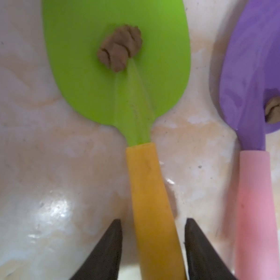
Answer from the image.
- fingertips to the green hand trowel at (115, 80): 8.3 cm
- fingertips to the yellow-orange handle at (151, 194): 3.1 cm
